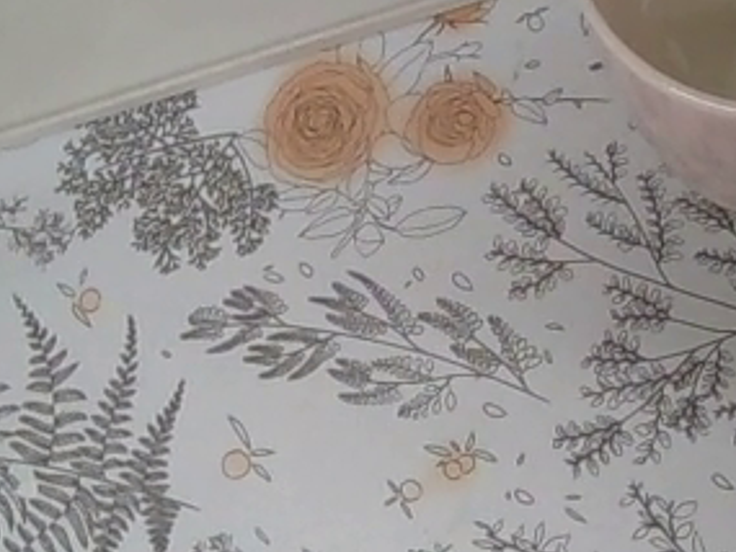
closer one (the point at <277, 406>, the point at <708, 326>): The point at <708, 326>.
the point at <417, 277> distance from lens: 0.28 meters.
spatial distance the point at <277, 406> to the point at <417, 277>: 0.05 meters.
